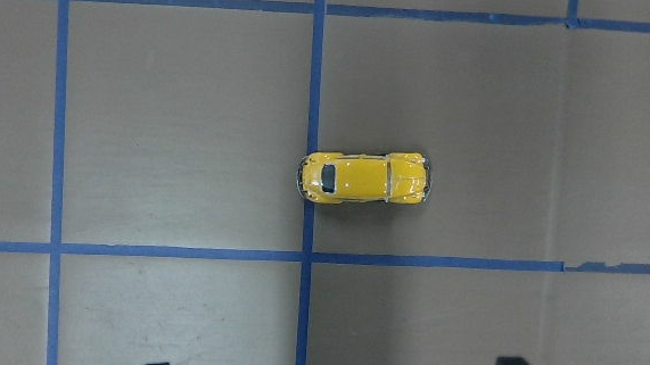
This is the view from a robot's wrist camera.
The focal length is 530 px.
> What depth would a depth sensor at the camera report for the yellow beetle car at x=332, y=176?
47.9 cm from the camera.
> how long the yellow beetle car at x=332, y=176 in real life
Estimated 12.3 cm.
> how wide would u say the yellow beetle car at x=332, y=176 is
4.3 cm
